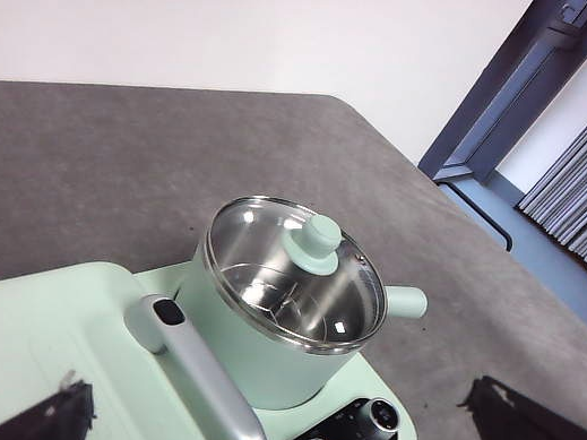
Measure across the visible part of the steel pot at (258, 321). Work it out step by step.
Actual size ≈ 15.6 cm
Opposite edges: (229, 204), (345, 361)
Apparent size = sqrt((345 - 229)^2 + (361 - 204)^2) = 195 px
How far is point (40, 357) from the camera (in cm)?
32.1
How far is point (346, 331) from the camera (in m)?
0.42
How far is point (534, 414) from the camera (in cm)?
9.9
